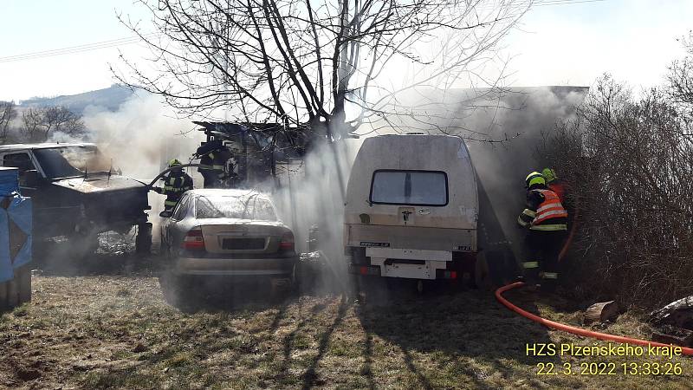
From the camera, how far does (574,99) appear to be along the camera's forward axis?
12602mm

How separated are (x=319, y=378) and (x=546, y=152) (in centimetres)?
791

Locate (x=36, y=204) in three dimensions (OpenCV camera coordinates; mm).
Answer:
(-5487, 161, 10211)

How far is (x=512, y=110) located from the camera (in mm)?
12953

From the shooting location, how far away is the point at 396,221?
25.1 ft

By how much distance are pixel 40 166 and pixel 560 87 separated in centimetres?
1100

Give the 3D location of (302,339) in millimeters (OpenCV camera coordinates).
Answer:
(-447, 1473, 5887)

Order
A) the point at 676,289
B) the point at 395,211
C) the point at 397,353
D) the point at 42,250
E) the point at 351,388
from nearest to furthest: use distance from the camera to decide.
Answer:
the point at 351,388 < the point at 397,353 < the point at 676,289 < the point at 395,211 < the point at 42,250

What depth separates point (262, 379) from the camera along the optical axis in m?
4.72

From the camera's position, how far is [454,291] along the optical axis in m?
8.06

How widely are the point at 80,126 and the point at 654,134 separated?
5344cm

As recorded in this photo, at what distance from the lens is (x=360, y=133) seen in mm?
13445

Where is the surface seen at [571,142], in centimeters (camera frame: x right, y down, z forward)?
(393, -92, 1007)

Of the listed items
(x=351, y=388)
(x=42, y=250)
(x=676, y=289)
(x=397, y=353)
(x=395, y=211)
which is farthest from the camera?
(x=42, y=250)

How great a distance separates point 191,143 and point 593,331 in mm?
26231

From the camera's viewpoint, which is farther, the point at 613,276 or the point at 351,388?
the point at 613,276

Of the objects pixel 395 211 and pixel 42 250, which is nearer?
pixel 395 211

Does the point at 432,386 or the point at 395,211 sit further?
the point at 395,211

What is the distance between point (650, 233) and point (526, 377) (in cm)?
351

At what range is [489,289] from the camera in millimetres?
8203

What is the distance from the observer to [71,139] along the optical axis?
3956cm

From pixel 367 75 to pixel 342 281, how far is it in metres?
3.48

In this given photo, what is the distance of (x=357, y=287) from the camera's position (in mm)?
8539
